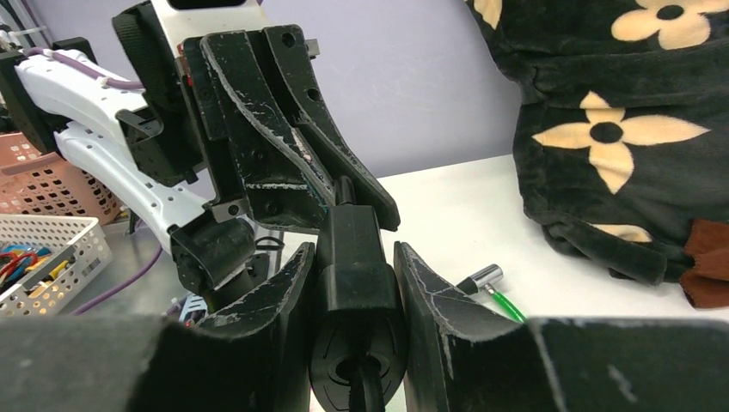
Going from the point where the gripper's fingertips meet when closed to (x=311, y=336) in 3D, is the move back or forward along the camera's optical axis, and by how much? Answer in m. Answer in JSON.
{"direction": "back", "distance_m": 0.050}

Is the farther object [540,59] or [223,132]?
[540,59]

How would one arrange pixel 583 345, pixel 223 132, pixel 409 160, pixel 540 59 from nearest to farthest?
pixel 583 345 → pixel 223 132 → pixel 540 59 → pixel 409 160

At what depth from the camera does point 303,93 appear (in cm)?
18.7

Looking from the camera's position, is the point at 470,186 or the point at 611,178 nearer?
the point at 611,178

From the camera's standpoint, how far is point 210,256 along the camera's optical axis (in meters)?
0.397

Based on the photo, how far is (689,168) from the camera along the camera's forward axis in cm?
42.3

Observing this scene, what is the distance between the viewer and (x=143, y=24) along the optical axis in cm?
22.5

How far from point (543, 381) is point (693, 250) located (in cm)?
53.2

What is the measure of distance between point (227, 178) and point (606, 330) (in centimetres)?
20.1

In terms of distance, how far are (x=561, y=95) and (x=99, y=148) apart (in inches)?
23.01

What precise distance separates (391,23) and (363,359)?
0.627 metres

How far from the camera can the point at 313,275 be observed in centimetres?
12.1

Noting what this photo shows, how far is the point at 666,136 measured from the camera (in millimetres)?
430

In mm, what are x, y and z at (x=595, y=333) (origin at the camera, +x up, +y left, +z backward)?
(-12, -21, -34)

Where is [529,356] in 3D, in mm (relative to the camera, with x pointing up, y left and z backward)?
(-16, -18, -40)

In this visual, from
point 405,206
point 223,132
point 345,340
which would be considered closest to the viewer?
point 345,340

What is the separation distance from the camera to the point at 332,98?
2.226ft

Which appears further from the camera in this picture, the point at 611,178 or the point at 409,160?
the point at 409,160

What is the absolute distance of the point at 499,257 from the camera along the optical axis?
511 mm

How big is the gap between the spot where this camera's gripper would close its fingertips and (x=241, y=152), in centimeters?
8.8

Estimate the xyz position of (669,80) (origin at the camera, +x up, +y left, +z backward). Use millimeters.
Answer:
(147, -354, -426)

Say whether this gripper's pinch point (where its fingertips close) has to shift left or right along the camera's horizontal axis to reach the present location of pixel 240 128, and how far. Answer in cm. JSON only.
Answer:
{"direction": "left", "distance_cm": 6.1}

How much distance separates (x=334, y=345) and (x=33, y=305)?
0.613 metres

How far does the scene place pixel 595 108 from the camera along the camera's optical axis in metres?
0.472

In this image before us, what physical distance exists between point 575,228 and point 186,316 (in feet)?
1.711

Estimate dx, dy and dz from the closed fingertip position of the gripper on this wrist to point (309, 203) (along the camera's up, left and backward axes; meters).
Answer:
(0.018, 0.024, -0.030)
